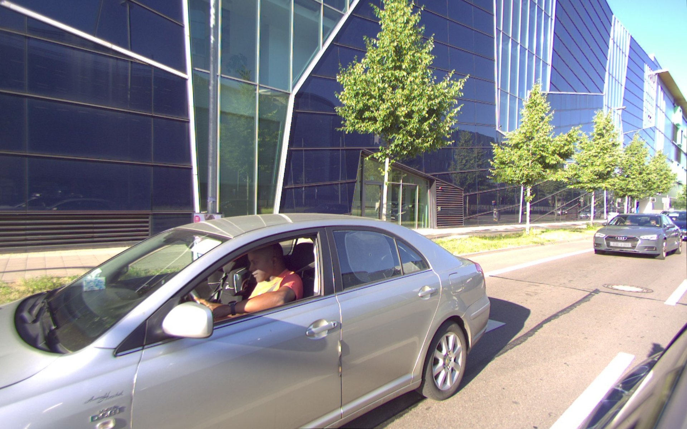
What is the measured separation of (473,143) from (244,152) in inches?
529

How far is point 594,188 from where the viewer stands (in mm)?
22283

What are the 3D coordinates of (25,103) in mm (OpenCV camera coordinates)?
(-7439, -2440, 8444)

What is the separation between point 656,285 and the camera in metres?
6.89

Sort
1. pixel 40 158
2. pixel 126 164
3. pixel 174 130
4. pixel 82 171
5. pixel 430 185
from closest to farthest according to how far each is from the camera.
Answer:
pixel 40 158 → pixel 82 171 → pixel 126 164 → pixel 174 130 → pixel 430 185

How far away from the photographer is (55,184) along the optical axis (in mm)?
8789

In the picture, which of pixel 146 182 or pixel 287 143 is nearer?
pixel 146 182

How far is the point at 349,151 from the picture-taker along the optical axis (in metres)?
15.0

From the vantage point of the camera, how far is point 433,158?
18.7 m

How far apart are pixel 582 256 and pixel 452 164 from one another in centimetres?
1008

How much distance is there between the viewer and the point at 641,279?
743 centimetres

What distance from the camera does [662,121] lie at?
5980 cm

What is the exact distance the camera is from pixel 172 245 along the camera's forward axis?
8.60 ft

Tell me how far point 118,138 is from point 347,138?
8279 millimetres

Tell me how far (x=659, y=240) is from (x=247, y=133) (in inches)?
605

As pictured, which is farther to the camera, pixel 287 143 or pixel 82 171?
pixel 287 143

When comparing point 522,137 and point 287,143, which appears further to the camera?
point 522,137

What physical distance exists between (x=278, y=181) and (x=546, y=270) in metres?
8.69

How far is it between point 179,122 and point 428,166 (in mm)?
12414

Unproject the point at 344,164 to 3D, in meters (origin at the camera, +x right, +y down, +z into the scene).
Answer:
(0.25, -1.85, 14.84)

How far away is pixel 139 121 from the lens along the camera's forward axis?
32.6 ft

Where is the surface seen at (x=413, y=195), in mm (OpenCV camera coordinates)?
(4390, -859, 20883)

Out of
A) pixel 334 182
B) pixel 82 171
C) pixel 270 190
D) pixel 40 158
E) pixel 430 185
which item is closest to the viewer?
pixel 40 158
